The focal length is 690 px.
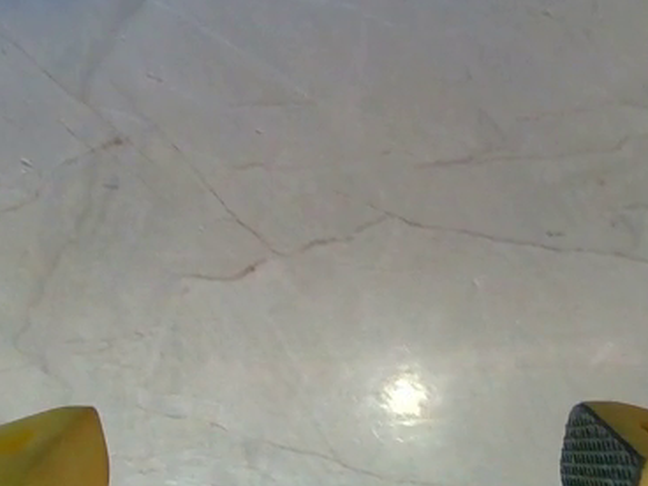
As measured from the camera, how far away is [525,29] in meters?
0.16

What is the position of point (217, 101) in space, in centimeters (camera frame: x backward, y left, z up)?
(-18.9, 2.9, 3.9)

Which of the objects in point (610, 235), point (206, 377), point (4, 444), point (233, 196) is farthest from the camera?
point (206, 377)

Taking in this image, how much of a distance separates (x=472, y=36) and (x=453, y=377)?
0.308 feet

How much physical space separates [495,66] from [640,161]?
0.04 metres

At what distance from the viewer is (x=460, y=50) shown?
0.17 m

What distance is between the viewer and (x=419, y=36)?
0.17 metres

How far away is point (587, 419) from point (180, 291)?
5.80 inches

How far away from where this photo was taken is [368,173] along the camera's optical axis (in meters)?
0.18

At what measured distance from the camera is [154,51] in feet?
0.62

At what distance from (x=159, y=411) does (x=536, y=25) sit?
0.17m

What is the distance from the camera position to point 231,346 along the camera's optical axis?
8.47 inches

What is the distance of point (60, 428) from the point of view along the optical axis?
3.30 inches

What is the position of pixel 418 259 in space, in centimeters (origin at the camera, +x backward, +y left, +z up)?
(-18.8, -2.5, -0.4)

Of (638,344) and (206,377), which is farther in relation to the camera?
(206,377)

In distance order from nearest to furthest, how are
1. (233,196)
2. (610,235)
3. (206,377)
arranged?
1. (610,235)
2. (233,196)
3. (206,377)

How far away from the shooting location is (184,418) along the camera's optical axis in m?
0.23

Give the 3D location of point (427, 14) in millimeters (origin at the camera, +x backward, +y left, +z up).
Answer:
(-166, -25, 56)

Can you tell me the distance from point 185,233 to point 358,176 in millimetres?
56

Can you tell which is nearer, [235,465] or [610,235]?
[610,235]

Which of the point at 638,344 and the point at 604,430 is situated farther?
the point at 638,344

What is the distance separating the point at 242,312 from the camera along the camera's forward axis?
21.0cm
